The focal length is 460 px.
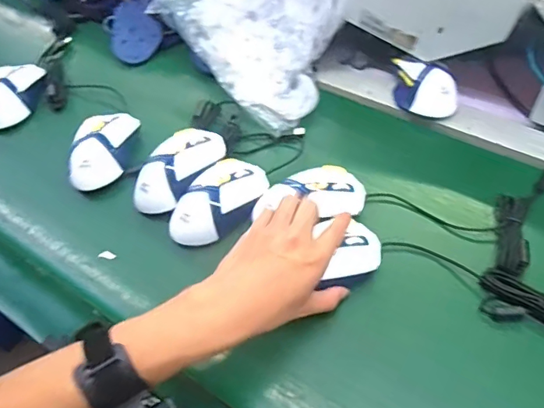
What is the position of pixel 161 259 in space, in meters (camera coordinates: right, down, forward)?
(-0.119, 0.061, 0.503)

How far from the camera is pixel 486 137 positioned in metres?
0.557

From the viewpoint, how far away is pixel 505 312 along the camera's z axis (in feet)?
1.322

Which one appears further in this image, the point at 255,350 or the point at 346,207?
the point at 346,207

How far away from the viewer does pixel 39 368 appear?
32.5 centimetres

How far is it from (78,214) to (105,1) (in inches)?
18.44

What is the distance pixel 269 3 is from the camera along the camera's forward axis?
2.215 ft

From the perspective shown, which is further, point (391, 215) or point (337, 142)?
point (337, 142)

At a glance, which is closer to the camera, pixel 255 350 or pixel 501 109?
pixel 255 350

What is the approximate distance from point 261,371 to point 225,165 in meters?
0.237

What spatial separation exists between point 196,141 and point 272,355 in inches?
10.48

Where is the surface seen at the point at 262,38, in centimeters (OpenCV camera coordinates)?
(-1.1, -23.6, 66.1)

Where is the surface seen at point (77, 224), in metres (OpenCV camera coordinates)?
(-0.227, 0.026, 0.552)

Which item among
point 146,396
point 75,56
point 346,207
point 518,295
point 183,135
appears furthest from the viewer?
point 75,56

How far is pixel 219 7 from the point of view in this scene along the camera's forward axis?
68.0cm

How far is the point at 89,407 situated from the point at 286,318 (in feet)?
0.521

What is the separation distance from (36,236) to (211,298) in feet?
0.967

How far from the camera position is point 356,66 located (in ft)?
2.209

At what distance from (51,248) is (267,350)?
28.2 centimetres

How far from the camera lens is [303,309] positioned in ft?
1.311

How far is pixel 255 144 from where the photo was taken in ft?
1.955

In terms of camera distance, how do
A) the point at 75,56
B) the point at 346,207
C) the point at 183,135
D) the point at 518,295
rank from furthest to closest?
1. the point at 75,56
2. the point at 183,135
3. the point at 346,207
4. the point at 518,295

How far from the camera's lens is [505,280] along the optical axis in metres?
0.426
